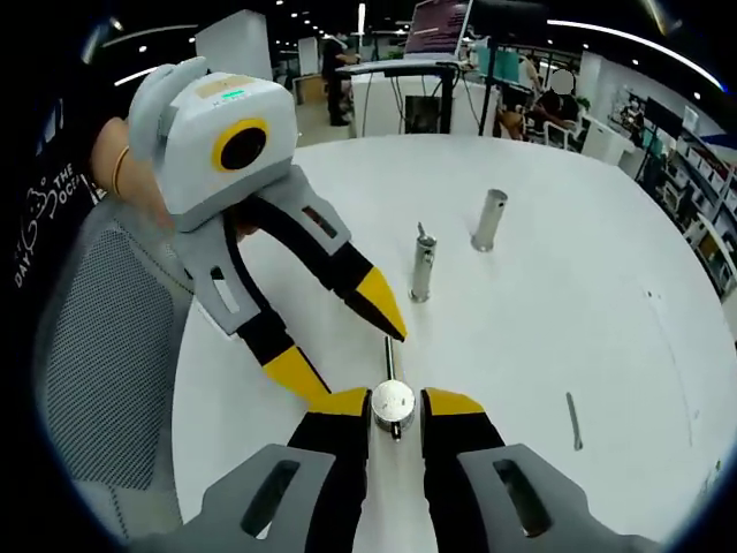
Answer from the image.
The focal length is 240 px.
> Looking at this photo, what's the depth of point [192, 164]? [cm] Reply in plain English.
Seen from the camera, point [192, 164] lies at a depth of 6.2 cm.
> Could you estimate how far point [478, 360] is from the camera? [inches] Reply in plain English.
The distance between the lens and point [478, 360] is 6.6 in.
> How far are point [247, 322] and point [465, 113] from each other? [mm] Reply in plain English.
From point [247, 322] to point [465, 113] it is 2057 mm.
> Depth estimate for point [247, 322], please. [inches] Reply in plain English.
The z-distance from the camera to point [247, 322] is 4.0 in.
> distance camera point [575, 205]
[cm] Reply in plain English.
Point [575, 205] sits 30.5 cm from the camera.
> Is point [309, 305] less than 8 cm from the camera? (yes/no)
no
